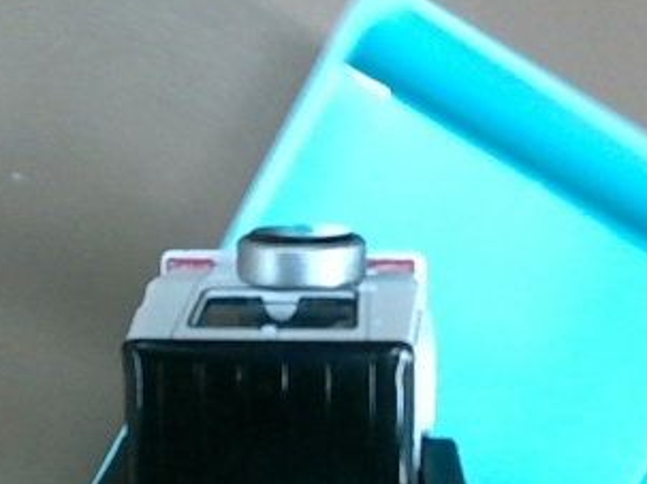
<question>What depth would a depth sensor at the camera report for the white jeep toy @ column 276, row 418? Give it in meters. Digits only.</question>
<answer>0.125</answer>
<question>Give the depth of pixel column 171, row 355 relative to the camera. Give it in meters. Digits only.</question>
<answer>0.124</answer>
<question>Now determine: pixel column 250, row 436 or pixel column 515, row 442, which is farther from the camera?</question>
<answer>pixel column 515, row 442</answer>
<question>Pixel column 329, row 90 — depth? Give it in meters. Digits only.</question>
<answer>0.338</answer>
